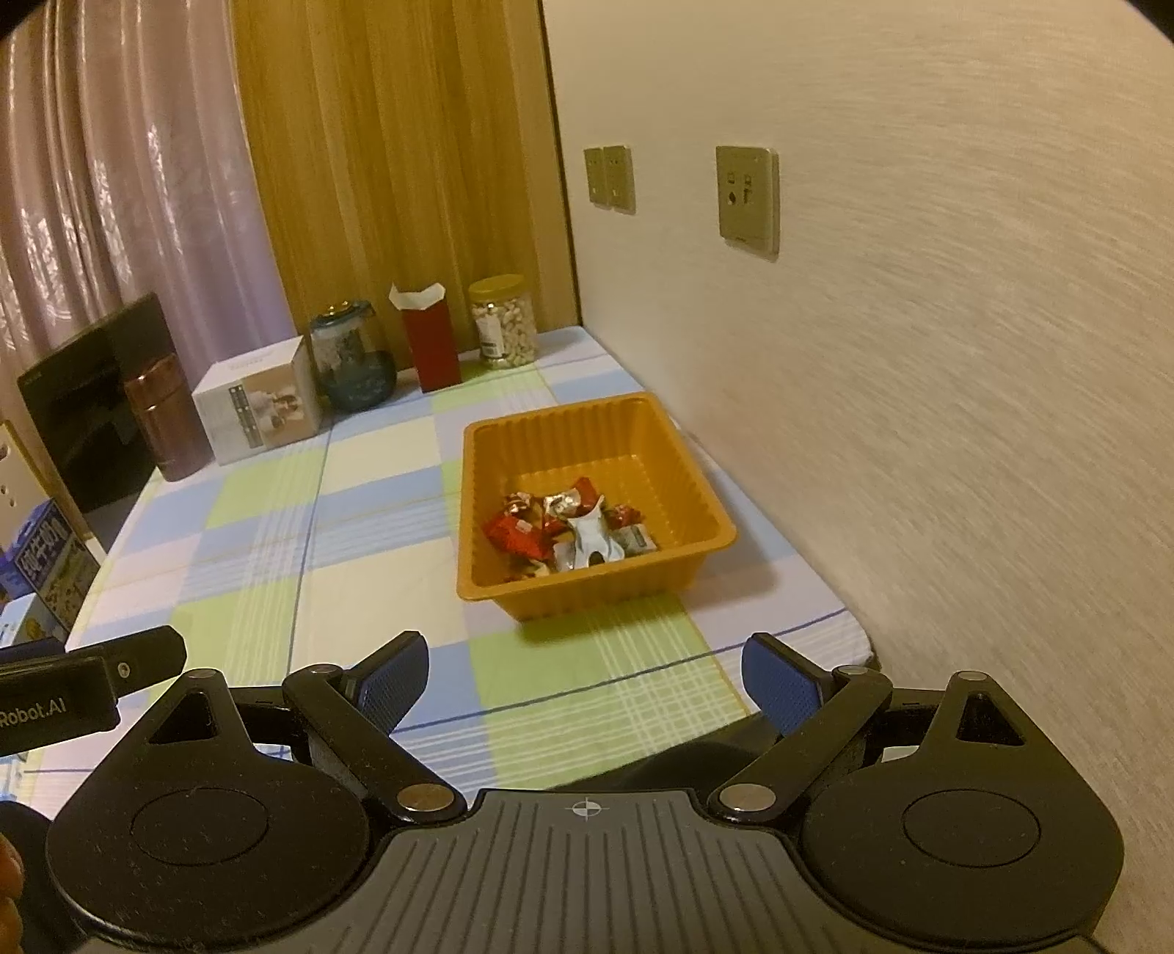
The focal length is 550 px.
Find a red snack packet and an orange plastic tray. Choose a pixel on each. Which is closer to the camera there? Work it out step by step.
Red snack packet: pixel (507, 531), depth ≈ 48.0 cm
Orange plastic tray: pixel (621, 442), depth ≈ 60.9 cm
Depths: 48.0 < 60.9
Closer: red snack packet
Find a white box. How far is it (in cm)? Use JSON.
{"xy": [258, 398], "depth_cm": 71.3}
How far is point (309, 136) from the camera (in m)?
0.64
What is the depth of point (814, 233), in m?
0.32
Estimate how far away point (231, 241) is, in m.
1.30
